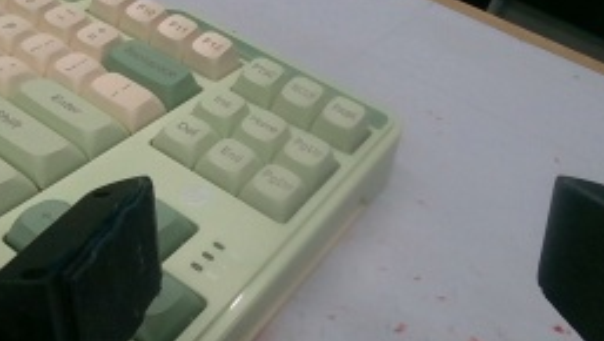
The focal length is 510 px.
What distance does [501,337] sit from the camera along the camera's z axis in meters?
0.18

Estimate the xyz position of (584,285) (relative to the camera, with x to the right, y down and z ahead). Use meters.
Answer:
(0.047, 0.019, 0.084)

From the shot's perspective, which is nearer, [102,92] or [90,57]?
[102,92]

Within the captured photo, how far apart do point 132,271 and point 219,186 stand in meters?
0.09

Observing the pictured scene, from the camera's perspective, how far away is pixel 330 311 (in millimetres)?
173

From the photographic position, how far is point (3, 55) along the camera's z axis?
0.20 metres

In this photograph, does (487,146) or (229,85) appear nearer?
(229,85)

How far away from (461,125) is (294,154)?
0.485 feet

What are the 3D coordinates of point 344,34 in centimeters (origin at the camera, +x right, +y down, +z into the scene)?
(2.9, -9.2, 35.1)

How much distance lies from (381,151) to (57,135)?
0.384 ft

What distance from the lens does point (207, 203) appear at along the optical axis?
0.542 ft

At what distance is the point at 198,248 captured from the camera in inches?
5.96

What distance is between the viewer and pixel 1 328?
0.207 ft

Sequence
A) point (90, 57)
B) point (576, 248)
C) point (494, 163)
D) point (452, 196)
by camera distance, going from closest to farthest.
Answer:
point (576, 248) < point (90, 57) < point (452, 196) < point (494, 163)

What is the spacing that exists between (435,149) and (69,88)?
0.17 meters

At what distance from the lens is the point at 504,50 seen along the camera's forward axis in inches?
15.50

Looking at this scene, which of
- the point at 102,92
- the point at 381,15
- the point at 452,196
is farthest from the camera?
the point at 381,15

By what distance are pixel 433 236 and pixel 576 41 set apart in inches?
59.98

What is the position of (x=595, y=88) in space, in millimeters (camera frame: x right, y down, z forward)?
(219, -61, 379)

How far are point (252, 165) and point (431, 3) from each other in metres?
0.32

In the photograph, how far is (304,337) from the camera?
16.3cm

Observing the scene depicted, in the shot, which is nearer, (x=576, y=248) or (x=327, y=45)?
(x=576, y=248)

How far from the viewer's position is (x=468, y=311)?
0.613 feet
